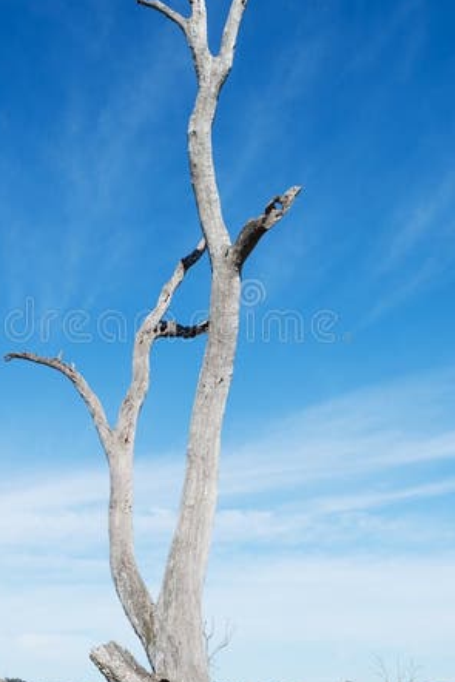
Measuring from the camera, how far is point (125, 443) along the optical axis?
35.4 feet

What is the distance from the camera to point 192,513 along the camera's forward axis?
403 inches

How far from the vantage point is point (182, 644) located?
32.0ft

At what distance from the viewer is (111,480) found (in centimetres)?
1062

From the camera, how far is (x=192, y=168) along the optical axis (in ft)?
37.0

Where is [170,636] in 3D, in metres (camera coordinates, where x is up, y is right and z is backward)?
(-2.63, -0.52, -9.78)

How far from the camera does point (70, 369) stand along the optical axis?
1120cm

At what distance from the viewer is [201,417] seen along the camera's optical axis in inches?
416

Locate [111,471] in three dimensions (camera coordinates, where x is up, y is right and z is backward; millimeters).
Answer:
(-1275, -1139, -10679)

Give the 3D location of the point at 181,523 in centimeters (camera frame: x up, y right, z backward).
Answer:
(-171, -44, -1024)

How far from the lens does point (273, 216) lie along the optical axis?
10.1 metres

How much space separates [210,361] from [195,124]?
2.55 meters

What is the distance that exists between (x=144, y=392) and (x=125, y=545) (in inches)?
61.5

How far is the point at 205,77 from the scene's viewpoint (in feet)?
37.4
